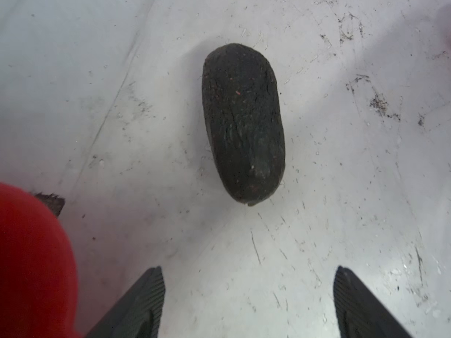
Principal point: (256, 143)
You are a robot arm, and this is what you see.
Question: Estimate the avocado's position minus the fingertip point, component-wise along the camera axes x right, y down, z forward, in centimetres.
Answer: (-0.6, -8.3, 5.0)

